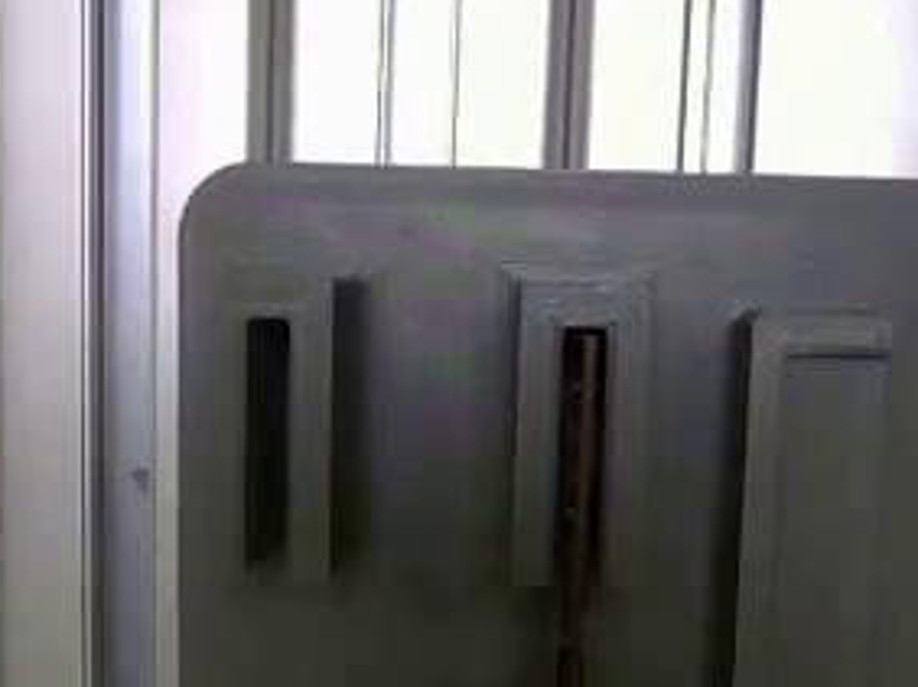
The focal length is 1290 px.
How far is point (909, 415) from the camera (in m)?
0.17
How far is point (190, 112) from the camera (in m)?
0.17
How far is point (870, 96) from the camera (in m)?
0.17
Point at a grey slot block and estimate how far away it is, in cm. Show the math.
Position in the image: (818, 366)
Edge pixels: (739, 538), (876, 545)
Apparent size = sqrt((876 - 739)^2 + (545 - 538)^2) = 137 px
Actual size: about 1.7 cm
Depth = focal length * actual size / apparent size = 1290 * 1.7 / 137 = 16.0 cm
